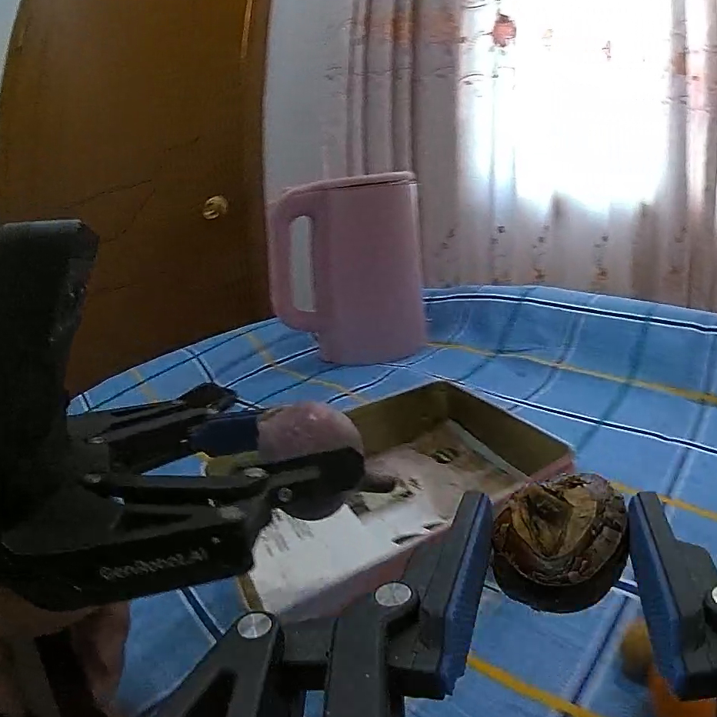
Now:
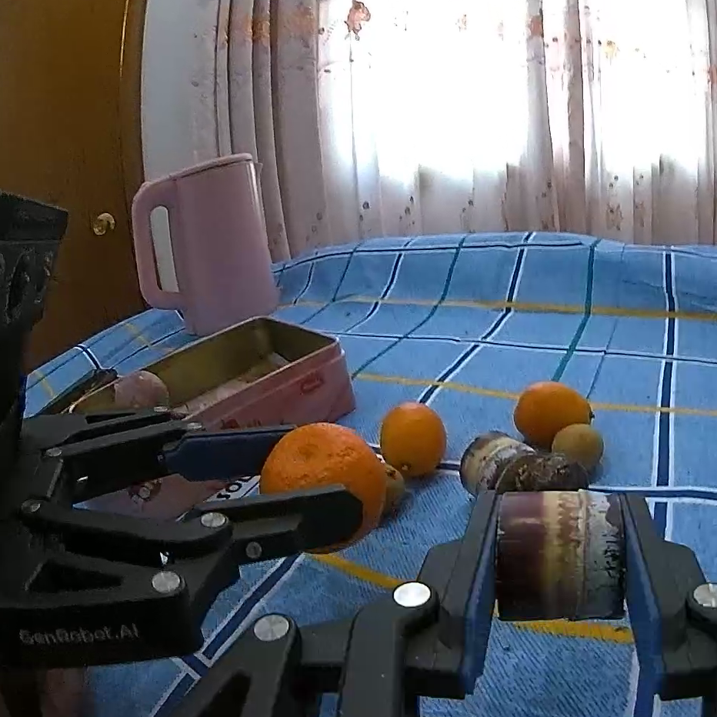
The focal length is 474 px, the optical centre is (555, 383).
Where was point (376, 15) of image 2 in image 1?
[522, 32]
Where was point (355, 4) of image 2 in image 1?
[501, 17]
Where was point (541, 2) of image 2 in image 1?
[686, 39]
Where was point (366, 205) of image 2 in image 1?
[501, 229]
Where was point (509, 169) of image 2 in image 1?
[644, 208]
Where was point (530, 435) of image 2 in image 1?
out of view
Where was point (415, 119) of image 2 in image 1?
[555, 145]
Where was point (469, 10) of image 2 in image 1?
[615, 38]
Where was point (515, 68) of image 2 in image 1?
[656, 104]
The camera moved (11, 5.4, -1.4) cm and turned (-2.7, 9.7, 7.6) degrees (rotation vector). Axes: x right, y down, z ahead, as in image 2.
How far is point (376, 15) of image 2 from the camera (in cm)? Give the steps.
In image 1: (522, 32)
Lens distortion: too large to triangulate
Depth by eye ≈ 90.3 cm
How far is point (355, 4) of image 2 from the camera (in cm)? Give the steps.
In image 1: (501, 17)
Lens distortion: too large to triangulate
Depth by eye ≈ 85.5 cm
